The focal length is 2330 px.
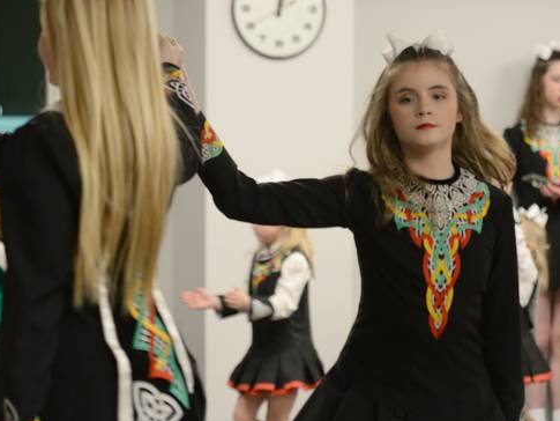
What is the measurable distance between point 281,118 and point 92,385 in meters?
6.95

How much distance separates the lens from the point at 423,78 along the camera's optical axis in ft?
16.9

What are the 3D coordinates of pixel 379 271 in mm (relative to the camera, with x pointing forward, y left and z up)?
(5007, -213, -130)

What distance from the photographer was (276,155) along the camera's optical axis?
1073 cm

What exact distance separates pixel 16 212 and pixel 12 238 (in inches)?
2.0

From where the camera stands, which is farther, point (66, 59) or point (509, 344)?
point (509, 344)

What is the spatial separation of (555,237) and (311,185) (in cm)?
639

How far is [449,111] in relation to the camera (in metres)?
5.14

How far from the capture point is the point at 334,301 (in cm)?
1085

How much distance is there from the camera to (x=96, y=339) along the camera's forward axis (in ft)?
12.6

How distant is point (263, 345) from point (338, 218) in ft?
14.7

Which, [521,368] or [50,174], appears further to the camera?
[521,368]

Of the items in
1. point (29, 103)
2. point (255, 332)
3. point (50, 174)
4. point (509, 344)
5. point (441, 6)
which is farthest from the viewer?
point (29, 103)

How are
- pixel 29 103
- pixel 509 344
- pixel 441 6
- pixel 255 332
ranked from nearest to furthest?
pixel 509 344
pixel 255 332
pixel 441 6
pixel 29 103

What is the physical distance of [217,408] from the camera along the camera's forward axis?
10.8 m

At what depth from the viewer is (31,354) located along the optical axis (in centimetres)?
370

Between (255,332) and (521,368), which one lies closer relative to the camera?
(521,368)

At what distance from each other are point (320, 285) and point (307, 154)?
0.61 metres

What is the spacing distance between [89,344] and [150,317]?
17cm

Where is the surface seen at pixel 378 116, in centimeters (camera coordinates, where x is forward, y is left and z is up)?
(530, -22, 21)

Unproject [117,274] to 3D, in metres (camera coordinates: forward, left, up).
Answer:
(3.86, 0.27, -0.11)

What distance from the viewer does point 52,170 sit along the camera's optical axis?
12.5 ft

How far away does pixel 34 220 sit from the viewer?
3.77m
